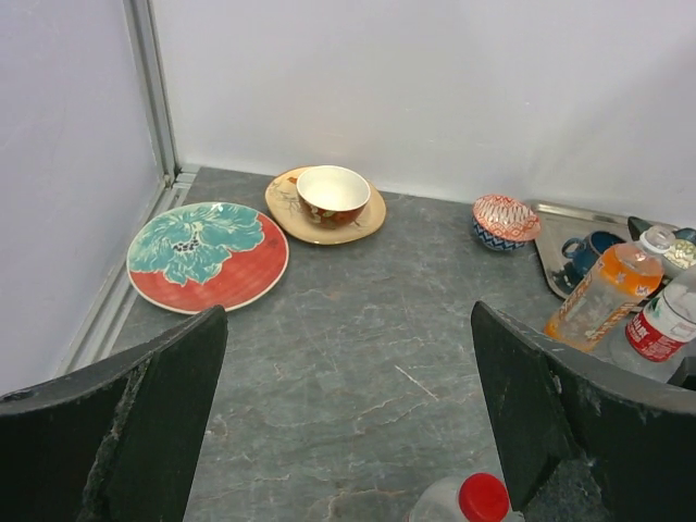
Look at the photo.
**The bottle near column 624, row 276, relative to the gripper: left side or right side?**
right

**You're trying to reach the red cap near column 484, row 500. Move left or right?**
right

**The bottle near column 624, row 276: still ahead of the fingertips after they advance 4 in in the direction they face? (yes/no)**
yes

